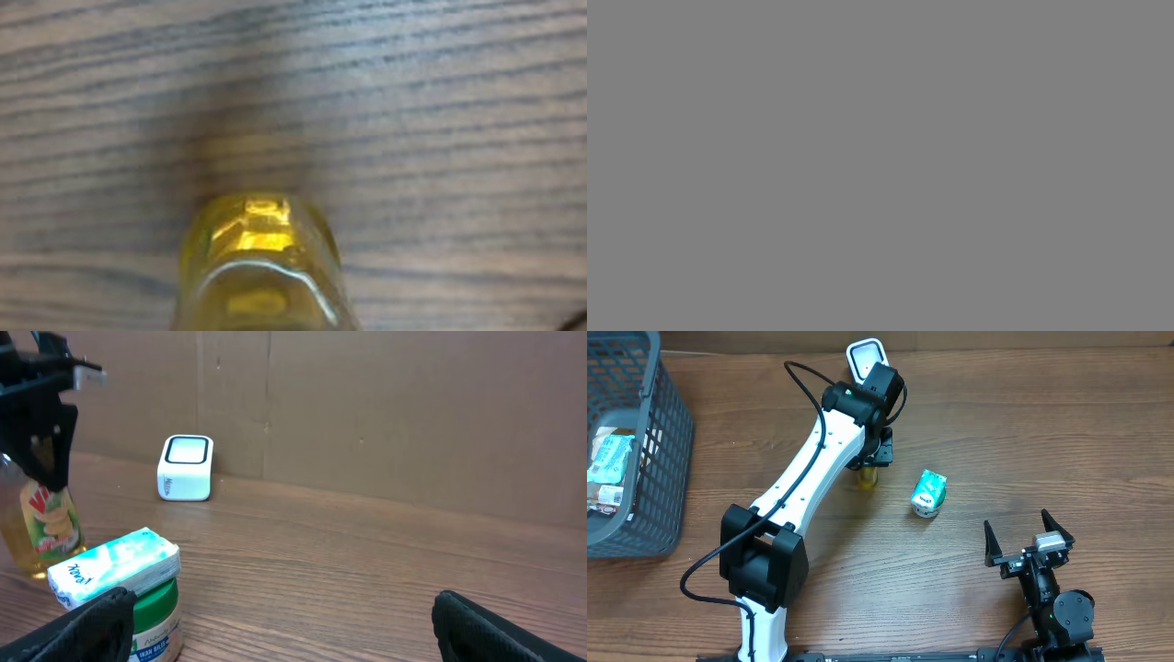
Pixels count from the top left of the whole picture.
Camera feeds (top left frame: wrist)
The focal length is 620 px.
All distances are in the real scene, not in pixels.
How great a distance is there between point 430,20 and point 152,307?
0.440 feet

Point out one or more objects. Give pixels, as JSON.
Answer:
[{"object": "yellow bottle", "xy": [257, 310]}]

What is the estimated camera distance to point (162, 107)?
205 mm

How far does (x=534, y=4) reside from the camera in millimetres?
205

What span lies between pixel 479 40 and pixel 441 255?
0.07 metres

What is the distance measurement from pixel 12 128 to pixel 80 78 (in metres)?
0.03

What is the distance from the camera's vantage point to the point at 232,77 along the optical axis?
0.671ft

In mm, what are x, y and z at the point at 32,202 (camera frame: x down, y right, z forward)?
(13, -89, 207)

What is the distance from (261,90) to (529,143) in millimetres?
91

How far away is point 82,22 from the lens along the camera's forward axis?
0.20 m

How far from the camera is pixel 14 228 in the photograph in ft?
0.68

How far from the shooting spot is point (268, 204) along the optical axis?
0.20 metres

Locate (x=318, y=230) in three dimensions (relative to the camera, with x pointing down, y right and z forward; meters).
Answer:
(0.022, 0.008, 0.208)

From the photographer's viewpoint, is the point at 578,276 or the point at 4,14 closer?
the point at 4,14

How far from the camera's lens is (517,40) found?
207 mm

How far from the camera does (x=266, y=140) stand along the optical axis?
0.21 meters
